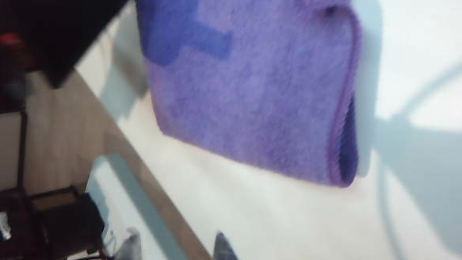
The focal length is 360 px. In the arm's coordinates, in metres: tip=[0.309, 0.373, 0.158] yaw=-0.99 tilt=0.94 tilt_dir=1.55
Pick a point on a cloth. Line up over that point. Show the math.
Cloth: pixel (256, 48)
Going straight down, the gripper lands at: (380, 164)
Gap right in the image ≈ -0.066 m
Gap up in the image ≈ 0.056 m
Image right, in the arm's axes = (cos(yaw), sin(yaw)) = (cos(-0.99), sin(-0.99)) = (0.549, -0.836)
Image up, in the arm's axes = (-sin(yaw), cos(yaw)) = (0.836, 0.549)
Move = gap right × image right + gap up × image up = -0.066 × (0.549, -0.836) + 0.056 × (0.836, 0.549) = (0.011, 0.086) m
New position = tip + move = (0.309, 0.373) + (0.011, 0.086) = (0.320, 0.459) m
Distance to move = √(0.011² + 0.086²) = 0.087 m
Lined up already (within 0.02 m)? 0.087 ≥ 0.02, so no
